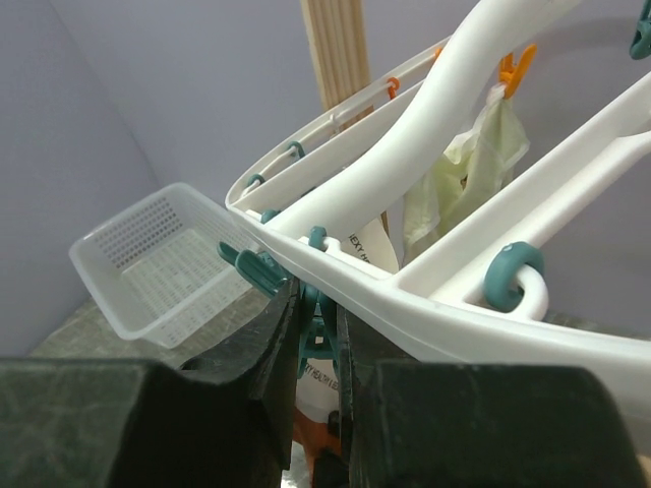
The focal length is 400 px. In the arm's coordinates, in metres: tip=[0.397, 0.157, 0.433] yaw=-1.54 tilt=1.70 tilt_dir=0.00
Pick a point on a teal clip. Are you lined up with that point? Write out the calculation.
Teal clip: pixel (519, 254)
Going straight down, the gripper lands at: (319, 291)
Gap right in the image ≈ 0.061 m
Gap up in the image ≈ -0.022 m, after correcting for the viewing angle (in raw pixels, the point is above the landing spot)
Image right, in the arm's axes = (cos(yaw), sin(yaw)) = (cos(-1.54), sin(-1.54)) = (0.031, -1.000)
Image up, in the arm's axes = (-sin(yaw), cos(yaw)) = (1.000, 0.031)
Move = gap right · image right + gap up · image up = 0.061 · (0.031, -1.000) + (-0.022) · (1.000, 0.031) = (-0.020, -0.062) m
Target = tip + move = (0.397, 0.157) + (-0.020, -0.062) = (0.377, 0.095) m
Length of the move = √((-0.020)² + (-0.062)²) = 0.065 m
Lined up (within 0.02 m)? 0.065 ≥ 0.02, so no
